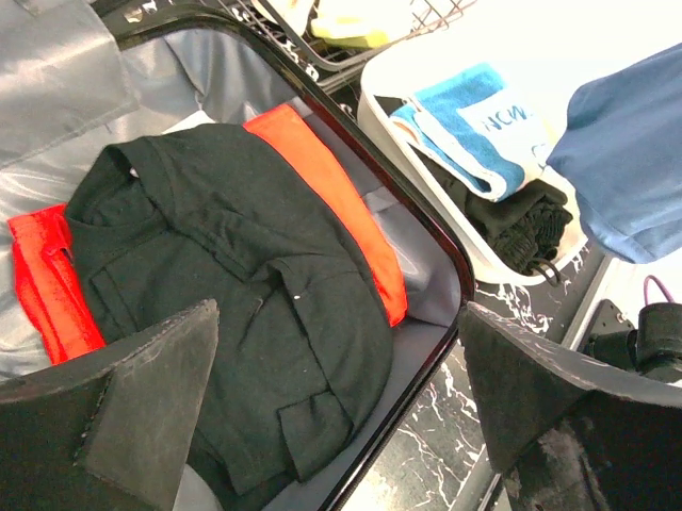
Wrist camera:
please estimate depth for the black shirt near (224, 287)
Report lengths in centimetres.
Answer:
I'd say 35.6 cm.
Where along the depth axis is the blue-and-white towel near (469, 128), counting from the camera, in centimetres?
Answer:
Looks like 53.8 cm.
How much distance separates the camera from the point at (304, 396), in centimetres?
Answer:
Close to 35.0 cm.
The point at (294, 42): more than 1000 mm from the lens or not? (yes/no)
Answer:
no
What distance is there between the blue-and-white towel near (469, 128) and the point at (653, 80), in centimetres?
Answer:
My estimate is 22.1 cm.
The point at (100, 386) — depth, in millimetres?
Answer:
It's about 78 mm away.
